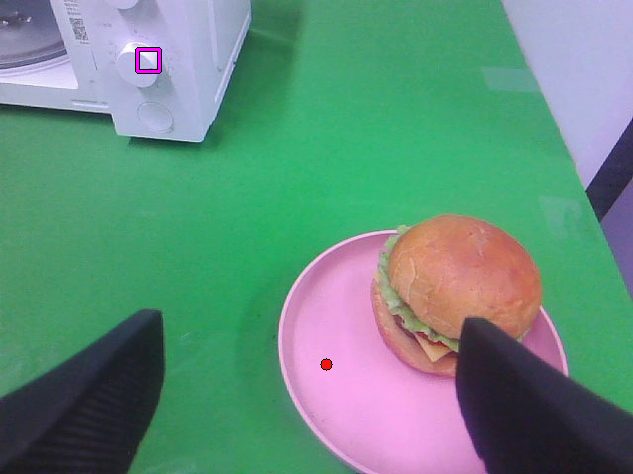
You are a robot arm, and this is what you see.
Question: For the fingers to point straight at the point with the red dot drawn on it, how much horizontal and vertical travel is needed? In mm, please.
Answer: 11 mm to the right / 163 mm down

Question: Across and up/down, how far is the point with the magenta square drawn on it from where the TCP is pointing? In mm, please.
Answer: 139 mm to the left / 47 mm up

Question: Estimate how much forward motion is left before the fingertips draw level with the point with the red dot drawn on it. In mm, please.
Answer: 208 mm

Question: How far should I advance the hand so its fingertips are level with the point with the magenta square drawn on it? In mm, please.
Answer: 355 mm

